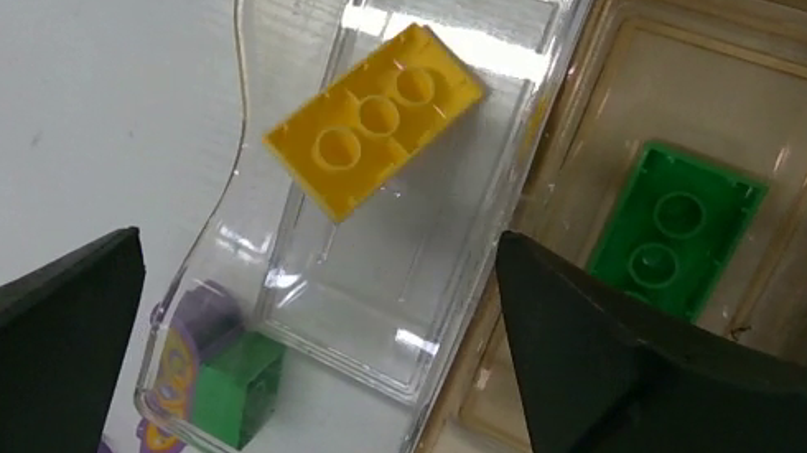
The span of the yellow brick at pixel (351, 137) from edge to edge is 3.1 centimetres.
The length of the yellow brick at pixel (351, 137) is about 5.7 centimetres.
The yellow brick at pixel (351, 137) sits 18.9 centimetres from the camera.
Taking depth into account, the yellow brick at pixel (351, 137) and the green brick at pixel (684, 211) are 9.5 centimetres apart.
